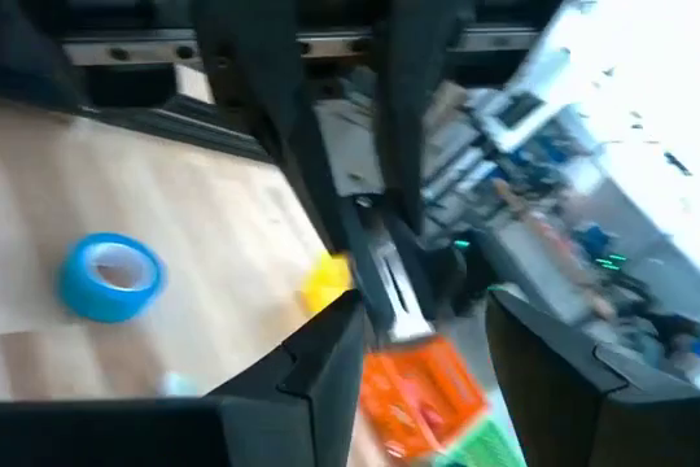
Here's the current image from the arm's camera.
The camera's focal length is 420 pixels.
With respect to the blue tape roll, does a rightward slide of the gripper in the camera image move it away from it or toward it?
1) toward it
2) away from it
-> 2
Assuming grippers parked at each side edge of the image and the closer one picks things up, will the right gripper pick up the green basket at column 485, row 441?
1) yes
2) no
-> 1
